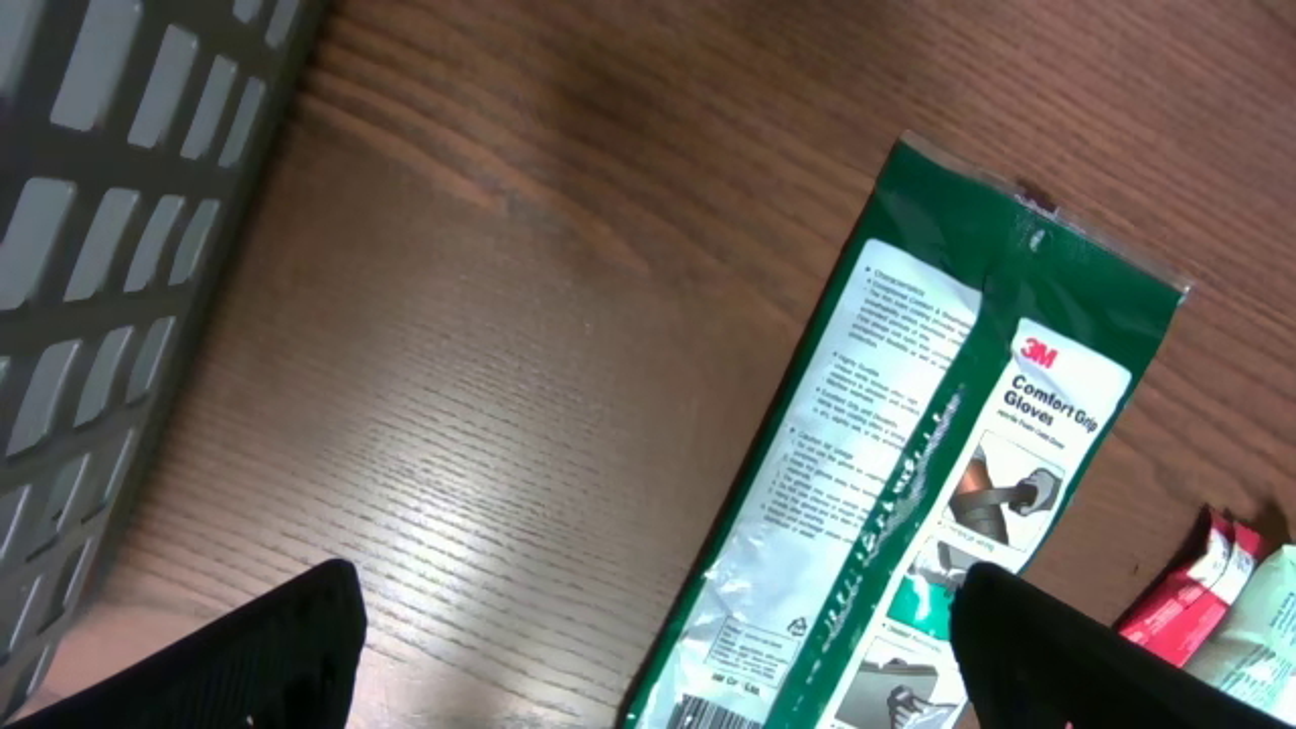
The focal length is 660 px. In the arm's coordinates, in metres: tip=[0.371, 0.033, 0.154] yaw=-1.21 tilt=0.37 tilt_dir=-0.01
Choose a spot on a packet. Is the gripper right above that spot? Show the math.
Packet: pixel (987, 325)
Spot straight below the gripper: (592, 406)
Offset right in the image ~ 0.152 m
Offset up in the image ~ 0.035 m
Image right, in the arm's axes = (cos(yaw), sin(yaw)) = (cos(-1.21), sin(-1.21)) = (0.353, -0.936)
Image up, in the arm's axes = (-sin(yaw), cos(yaw)) = (0.936, 0.353)
Move = offset right * image right + offset up * image up = 0.152 * (0.353, -0.936) + 0.035 * (0.936, 0.353) = (0.086, -0.130) m
New position = tip + move = (0.371, 0.033) + (0.086, -0.130) = (0.457, -0.097) m
Distance to move = sqrt(0.086**2 + (-0.130)**2) = 0.156 m
Lined up (within 0.02 m)? 0.156 >= 0.02, so no
